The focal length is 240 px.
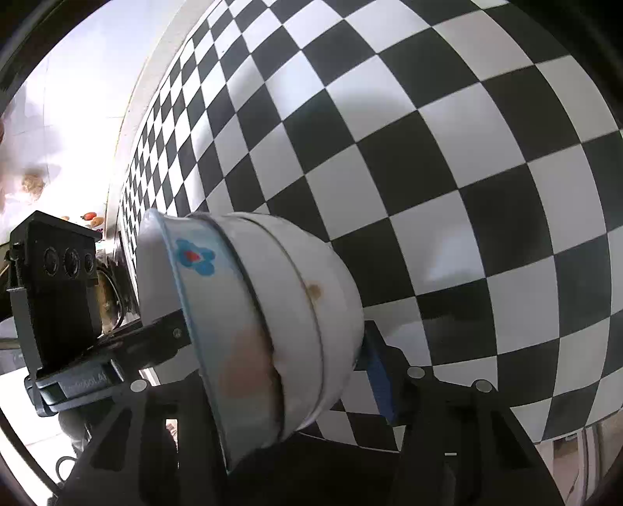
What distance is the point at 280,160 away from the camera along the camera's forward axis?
0.593 feet

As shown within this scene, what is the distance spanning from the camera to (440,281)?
12.6 cm

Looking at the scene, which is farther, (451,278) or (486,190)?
(451,278)

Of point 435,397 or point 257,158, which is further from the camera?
point 257,158

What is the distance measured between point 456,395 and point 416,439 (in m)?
0.028

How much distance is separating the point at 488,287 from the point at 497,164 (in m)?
0.068

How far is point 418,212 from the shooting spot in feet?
0.413

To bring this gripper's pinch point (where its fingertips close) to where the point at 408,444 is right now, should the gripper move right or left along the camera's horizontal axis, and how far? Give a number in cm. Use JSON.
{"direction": "right", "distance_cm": 2.6}

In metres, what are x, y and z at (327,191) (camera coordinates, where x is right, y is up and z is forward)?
(0.011, 0.051, 0.161)

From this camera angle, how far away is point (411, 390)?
0.239 feet

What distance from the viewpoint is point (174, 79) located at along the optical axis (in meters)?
0.291

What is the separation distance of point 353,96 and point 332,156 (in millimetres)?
46

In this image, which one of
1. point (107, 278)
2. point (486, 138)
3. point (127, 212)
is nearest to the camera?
point (486, 138)

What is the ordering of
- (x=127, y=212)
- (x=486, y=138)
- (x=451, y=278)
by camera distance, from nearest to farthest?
(x=486, y=138) < (x=451, y=278) < (x=127, y=212)

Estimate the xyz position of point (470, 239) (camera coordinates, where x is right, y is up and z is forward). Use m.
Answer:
(0.088, 0.014, 0.110)

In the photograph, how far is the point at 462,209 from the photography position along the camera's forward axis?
4.31 inches

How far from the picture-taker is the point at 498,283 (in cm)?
10.4

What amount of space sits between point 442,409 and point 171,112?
486 millimetres

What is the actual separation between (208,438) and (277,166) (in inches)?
7.34

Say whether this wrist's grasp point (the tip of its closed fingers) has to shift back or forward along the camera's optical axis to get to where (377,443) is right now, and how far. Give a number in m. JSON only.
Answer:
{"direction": "forward", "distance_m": 0.050}

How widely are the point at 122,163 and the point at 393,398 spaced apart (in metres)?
0.829

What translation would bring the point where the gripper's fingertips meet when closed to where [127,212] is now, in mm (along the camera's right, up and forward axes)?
(-602, 208, 476)

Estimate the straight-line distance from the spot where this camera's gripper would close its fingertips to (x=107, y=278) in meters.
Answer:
1.032

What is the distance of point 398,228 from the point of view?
13.6 centimetres

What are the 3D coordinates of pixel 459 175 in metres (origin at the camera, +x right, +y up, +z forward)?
(0.080, 0.048, 0.106)

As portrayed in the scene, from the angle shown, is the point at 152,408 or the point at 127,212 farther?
the point at 127,212

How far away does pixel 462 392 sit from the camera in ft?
0.216
